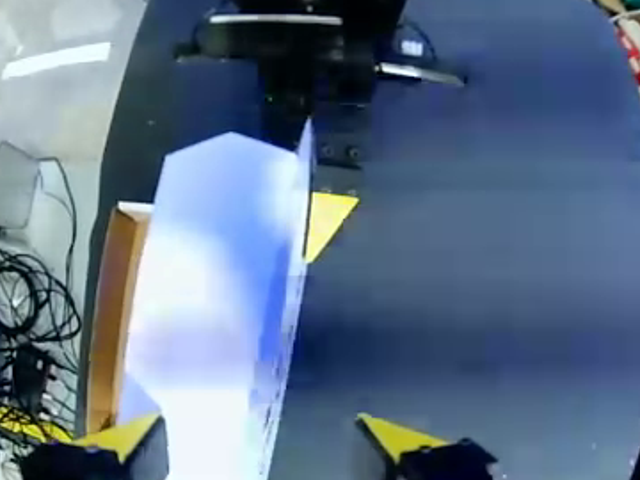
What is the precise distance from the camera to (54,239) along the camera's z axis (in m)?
0.879

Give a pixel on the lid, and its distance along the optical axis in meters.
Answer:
(210, 335), 0.120 meters

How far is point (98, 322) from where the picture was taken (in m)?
0.242

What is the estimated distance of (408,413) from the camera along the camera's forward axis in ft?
0.948

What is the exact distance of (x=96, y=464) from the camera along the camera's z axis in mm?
59

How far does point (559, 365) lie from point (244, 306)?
0.355 m

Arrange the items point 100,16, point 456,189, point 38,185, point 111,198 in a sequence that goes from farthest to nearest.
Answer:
point 100,16
point 38,185
point 456,189
point 111,198

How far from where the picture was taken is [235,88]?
12.35 inches

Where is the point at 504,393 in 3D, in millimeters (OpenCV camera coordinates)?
(181, 138, 303)

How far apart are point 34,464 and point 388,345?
0.895 ft

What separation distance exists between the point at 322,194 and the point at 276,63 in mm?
62

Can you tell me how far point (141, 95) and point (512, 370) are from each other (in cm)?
43.6

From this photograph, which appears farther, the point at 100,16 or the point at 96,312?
the point at 100,16

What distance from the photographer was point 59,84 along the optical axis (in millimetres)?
1051

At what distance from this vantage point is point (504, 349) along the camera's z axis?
30.9 centimetres

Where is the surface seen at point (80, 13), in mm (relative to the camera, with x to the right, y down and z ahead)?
(-945, -1012, 1126)

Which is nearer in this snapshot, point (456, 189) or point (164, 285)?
point (164, 285)

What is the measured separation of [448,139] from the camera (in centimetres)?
33.2
